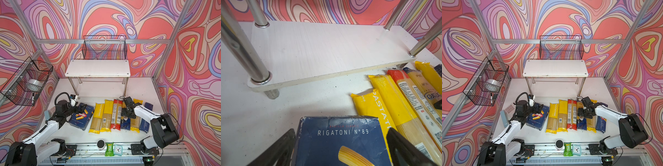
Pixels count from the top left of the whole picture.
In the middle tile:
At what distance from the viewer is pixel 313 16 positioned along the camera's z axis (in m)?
0.441

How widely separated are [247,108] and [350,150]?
219mm

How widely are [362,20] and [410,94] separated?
47.5cm

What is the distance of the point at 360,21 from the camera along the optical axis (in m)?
0.538

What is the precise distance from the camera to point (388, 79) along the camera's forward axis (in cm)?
28.9

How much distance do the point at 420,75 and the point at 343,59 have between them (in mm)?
327

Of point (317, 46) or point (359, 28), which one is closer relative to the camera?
point (317, 46)

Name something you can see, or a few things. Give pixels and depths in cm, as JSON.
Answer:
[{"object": "bare shelf", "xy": [321, 50], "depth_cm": 24.5}]

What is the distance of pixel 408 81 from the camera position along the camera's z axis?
303 mm

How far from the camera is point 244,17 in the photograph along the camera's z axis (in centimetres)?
36.9

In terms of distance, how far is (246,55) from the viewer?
130 millimetres

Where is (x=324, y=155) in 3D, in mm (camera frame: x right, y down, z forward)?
(-9, 93, 131)

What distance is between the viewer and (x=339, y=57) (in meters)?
0.241

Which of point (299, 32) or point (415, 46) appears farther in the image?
point (415, 46)

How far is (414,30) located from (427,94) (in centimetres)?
58.5

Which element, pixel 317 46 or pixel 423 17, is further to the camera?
pixel 423 17

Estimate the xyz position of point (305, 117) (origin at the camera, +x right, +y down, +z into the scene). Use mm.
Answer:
(-39, 49, 149)

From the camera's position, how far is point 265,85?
17.5 centimetres
